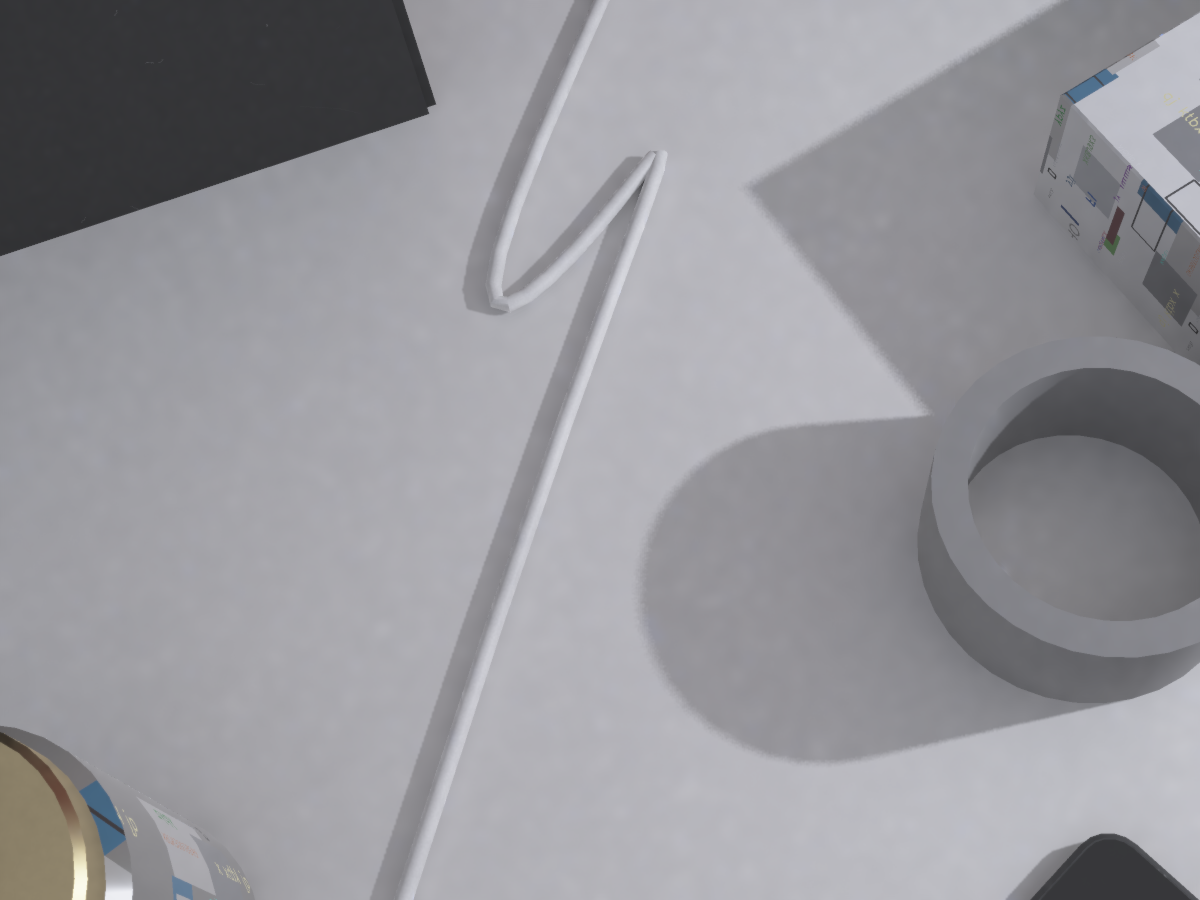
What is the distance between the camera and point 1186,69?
0.491 metres

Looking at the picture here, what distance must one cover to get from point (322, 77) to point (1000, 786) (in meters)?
0.316

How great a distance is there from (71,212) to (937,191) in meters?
0.300

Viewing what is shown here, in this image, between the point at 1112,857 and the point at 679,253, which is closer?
the point at 1112,857

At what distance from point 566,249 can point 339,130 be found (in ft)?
0.316

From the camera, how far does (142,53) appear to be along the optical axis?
0.510 m

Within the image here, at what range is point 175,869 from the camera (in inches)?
15.93

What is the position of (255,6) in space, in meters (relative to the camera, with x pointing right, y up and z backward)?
(-0.108, 0.139, -0.508)

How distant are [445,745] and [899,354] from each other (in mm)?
191

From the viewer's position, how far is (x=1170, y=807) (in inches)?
18.17

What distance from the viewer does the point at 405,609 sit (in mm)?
508

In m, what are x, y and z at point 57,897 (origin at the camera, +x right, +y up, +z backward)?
(-0.118, -0.097, -0.352)

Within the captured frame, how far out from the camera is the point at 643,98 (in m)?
0.576

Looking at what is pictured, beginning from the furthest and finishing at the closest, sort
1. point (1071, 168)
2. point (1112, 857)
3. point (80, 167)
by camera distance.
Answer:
point (80, 167)
point (1071, 168)
point (1112, 857)

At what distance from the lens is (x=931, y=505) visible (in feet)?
1.497

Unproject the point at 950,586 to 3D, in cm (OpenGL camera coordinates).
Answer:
(10.0, -3.9, -46.1)

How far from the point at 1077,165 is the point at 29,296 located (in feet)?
1.169

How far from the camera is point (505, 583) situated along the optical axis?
50.2cm

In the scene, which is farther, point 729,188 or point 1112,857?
point 729,188

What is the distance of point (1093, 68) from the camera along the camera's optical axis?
56.2cm

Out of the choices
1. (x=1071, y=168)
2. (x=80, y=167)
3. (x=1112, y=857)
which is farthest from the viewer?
(x=80, y=167)

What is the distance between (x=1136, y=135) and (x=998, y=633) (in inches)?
6.16
